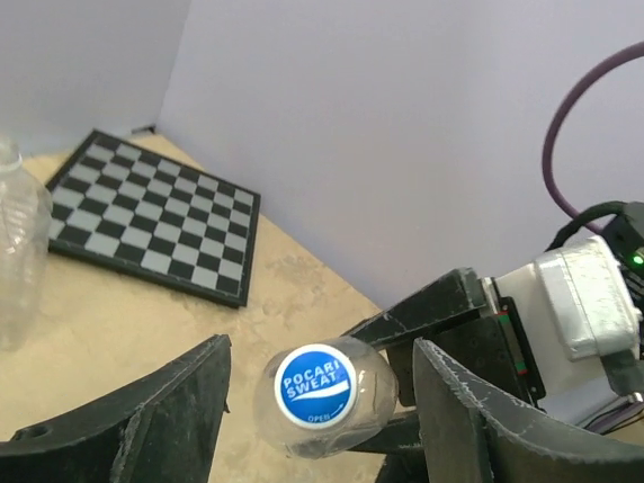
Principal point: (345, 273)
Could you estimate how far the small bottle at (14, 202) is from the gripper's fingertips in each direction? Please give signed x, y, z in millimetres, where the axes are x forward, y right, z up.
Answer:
220, -273, 85
